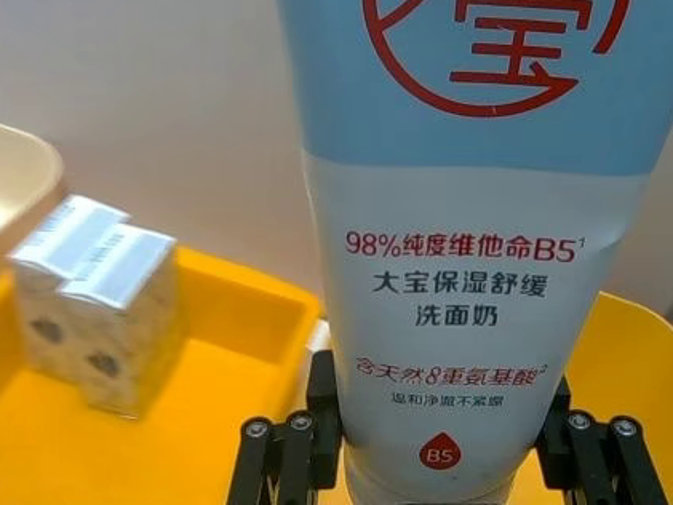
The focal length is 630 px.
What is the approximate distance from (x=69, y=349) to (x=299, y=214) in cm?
16.4

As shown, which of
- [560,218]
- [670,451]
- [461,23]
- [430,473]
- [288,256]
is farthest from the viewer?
[288,256]

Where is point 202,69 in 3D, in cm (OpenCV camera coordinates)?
(-8.1, -11.2, 39.1)

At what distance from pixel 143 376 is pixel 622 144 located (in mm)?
341

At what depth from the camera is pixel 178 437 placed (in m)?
0.394

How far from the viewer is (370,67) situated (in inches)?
3.52

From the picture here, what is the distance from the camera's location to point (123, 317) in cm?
33.4

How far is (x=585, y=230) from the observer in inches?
4.09

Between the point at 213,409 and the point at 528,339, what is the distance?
1.058 feet

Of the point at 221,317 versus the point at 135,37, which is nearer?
the point at 135,37

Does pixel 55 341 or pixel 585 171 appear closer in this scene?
pixel 585 171

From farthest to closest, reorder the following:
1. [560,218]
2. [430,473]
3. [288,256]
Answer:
[288,256]
[430,473]
[560,218]

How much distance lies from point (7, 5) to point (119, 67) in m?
0.077

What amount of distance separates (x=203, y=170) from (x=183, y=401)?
15.5cm

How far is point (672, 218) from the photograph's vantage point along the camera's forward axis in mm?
351

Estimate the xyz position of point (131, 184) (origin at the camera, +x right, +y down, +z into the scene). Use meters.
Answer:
(-0.147, -0.049, 0.469)

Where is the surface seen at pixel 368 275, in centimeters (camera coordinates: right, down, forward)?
(0.6, 0.4, 11.5)

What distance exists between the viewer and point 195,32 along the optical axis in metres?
0.378

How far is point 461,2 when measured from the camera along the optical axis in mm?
79

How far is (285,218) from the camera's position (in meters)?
0.443

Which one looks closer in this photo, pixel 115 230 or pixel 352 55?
pixel 352 55

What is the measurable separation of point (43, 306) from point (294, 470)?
269 mm

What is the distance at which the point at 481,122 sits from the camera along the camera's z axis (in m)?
0.091
